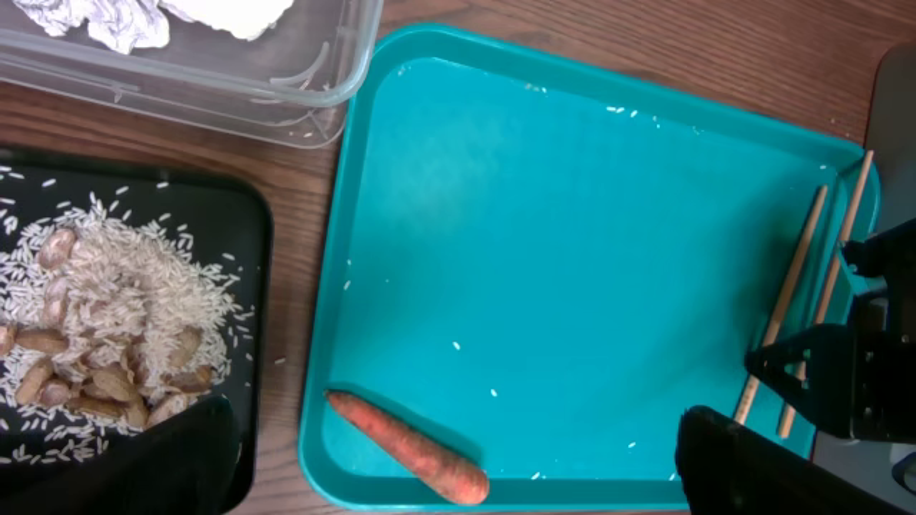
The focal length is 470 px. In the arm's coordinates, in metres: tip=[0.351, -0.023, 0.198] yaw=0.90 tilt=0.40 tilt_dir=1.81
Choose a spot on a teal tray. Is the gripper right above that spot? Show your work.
Teal tray: at (570, 208)
Where the gripper would land: (376, 267)
Error right in the picture ≈ 0.131 m
Error up in the picture ≈ 0.038 m
Picture right, in the arm's axes = (cos(yaw), sin(yaw)) = (cos(0.90), sin(0.90)) = (0.622, 0.783)
Picture up, in the arm's axes = (-sin(yaw), cos(yaw)) = (-0.783, 0.622)
Move = error right * picture right + error up * picture up = 0.131 * (0.622, 0.783) + 0.038 * (-0.783, 0.622) = (0.052, 0.126) m
Target = tip + move = (0.351, -0.023) + (0.052, 0.126) = (0.403, 0.103) m
Distance to move = sqrt(0.052^2 + 0.126^2) = 0.136 m
Lined up (within 0.02 m)? 0.136 >= 0.02, so no
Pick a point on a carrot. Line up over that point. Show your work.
Carrot: at (450, 474)
Where the gripper would land: (376, 267)
Error right in the picture ≈ 0.043 m
Error up in the picture ≈ -0.132 m
Picture right, in the arm's axes = (cos(yaw), sin(yaw)) = (cos(0.90), sin(0.90)) = (0.622, 0.783)
Picture up, in the arm's axes = (-sin(yaw), cos(yaw)) = (-0.783, 0.622)
Move = error right * picture right + error up * picture up = 0.043 * (0.622, 0.783) + (-0.132) * (-0.783, 0.622) = (0.130, -0.048) m
Target = tip + move = (0.351, -0.023) + (0.130, -0.048) = (0.481, -0.071) m
Distance to move = sqrt(0.130^2 + (-0.048)^2) = 0.139 m
Already lined up (within 0.02 m)? 0.139 >= 0.02, so no
